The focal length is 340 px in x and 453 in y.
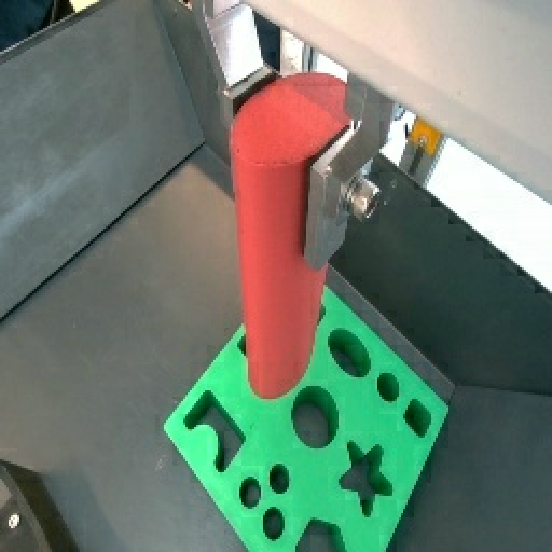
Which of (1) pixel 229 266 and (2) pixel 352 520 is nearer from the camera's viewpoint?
(2) pixel 352 520

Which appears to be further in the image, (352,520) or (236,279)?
(236,279)

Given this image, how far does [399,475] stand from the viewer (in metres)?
0.354

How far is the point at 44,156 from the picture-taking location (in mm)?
471

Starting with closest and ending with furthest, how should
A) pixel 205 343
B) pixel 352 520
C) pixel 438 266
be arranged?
1. pixel 352 520
2. pixel 438 266
3. pixel 205 343

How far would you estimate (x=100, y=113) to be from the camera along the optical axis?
509 mm

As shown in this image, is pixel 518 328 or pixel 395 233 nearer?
pixel 518 328

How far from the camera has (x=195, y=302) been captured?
478 millimetres

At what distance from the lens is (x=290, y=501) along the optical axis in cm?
34.0

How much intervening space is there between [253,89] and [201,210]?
1.378 feet

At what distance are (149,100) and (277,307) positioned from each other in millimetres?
490

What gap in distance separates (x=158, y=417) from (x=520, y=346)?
426 millimetres

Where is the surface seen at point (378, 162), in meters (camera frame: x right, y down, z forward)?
(0.133, -0.104, 0.410)

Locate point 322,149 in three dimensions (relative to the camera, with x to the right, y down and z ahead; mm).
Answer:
(18, -33, 117)

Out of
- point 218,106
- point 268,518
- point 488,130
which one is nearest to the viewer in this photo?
point 488,130

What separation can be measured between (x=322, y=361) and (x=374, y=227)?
0.152m

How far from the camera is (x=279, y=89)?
0.448ft

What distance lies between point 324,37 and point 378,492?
0.385 meters

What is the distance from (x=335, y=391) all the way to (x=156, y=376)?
22.8 cm

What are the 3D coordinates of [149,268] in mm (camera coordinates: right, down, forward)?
(-177, -8, 498)

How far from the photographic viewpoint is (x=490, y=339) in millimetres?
393

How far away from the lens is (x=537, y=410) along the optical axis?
1.199 feet

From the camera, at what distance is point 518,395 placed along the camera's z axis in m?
0.389
